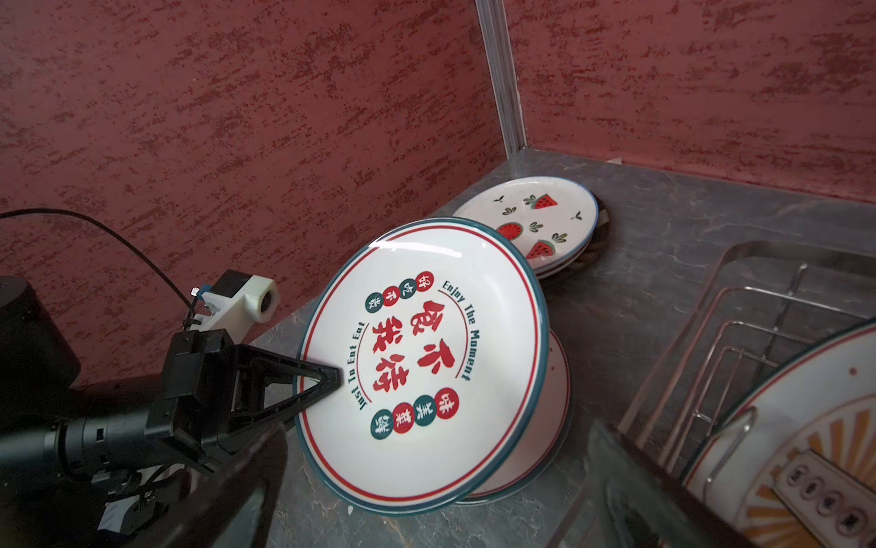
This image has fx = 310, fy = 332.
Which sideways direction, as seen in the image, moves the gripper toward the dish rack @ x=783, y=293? right
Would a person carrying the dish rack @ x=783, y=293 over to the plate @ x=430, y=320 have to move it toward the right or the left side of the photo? left
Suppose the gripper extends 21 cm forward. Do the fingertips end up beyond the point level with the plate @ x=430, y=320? yes
